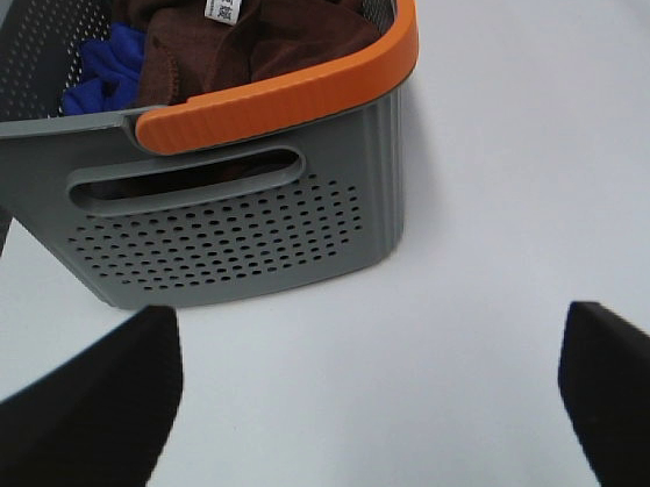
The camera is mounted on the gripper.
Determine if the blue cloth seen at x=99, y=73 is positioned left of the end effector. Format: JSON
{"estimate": true}
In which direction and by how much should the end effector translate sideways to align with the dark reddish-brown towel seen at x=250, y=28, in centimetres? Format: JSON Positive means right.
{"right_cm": -9}
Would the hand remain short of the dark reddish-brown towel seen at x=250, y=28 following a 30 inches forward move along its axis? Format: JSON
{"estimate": false}
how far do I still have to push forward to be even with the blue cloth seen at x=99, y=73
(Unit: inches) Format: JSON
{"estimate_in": 15}
